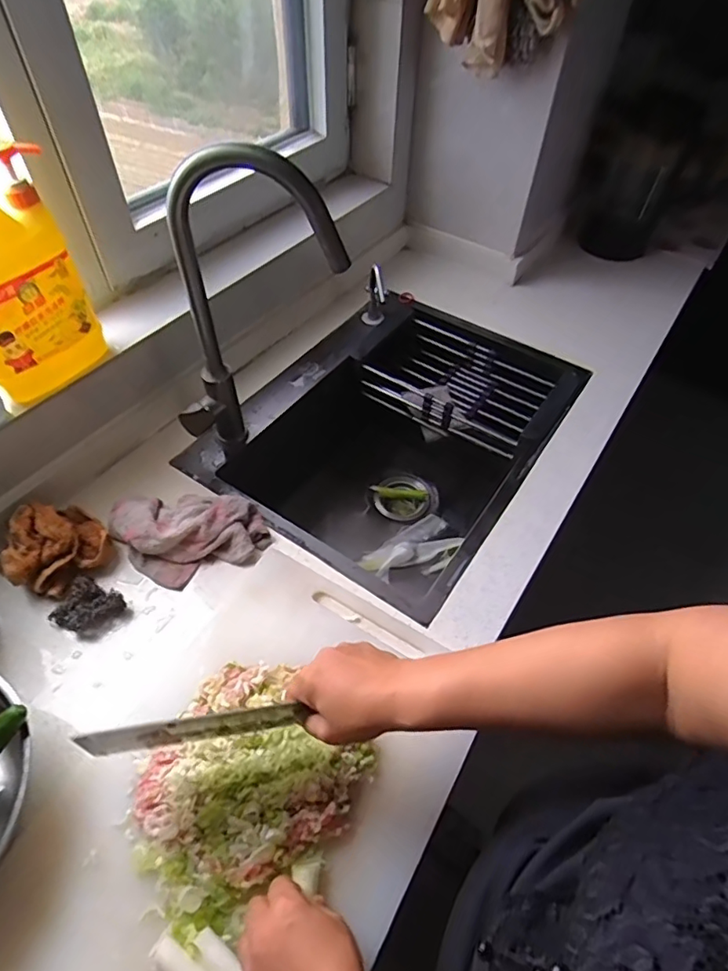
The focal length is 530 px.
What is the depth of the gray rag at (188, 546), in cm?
68.0
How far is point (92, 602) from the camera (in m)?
0.610
